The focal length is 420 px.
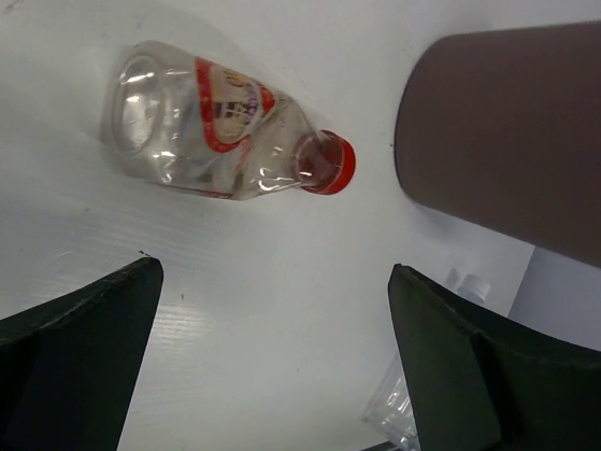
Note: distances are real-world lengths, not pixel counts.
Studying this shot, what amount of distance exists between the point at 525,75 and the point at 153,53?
23.6 centimetres

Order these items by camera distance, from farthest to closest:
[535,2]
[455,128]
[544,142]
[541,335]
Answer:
[535,2], [455,128], [544,142], [541,335]

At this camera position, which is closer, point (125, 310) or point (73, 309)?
point (73, 309)

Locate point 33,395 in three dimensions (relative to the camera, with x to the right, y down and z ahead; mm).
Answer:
(-49, 31, 76)

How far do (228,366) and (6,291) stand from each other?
0.156m

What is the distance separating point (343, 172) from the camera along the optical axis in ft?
0.860

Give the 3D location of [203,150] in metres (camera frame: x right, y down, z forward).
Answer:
(-0.041, -0.032, 0.177)

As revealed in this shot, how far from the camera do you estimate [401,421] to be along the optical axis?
51.9cm

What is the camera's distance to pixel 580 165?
0.257m

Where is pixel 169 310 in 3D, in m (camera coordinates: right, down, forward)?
(-0.078, 0.050, 0.248)

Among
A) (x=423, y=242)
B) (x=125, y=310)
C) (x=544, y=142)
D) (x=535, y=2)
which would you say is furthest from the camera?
(x=535, y=2)

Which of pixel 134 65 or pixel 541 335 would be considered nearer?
pixel 541 335

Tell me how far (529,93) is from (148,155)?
0.800ft

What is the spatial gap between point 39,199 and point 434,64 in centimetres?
29.4

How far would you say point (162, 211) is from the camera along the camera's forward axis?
8.91 inches

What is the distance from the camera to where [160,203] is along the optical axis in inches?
8.82

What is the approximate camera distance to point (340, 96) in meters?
0.298

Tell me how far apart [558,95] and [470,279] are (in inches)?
13.74

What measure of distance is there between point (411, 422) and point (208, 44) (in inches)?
19.38

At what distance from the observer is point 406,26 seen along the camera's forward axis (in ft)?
1.075

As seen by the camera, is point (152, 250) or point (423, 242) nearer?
point (152, 250)

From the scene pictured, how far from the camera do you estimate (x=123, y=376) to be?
117 mm

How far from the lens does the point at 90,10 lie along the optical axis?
0.575ft
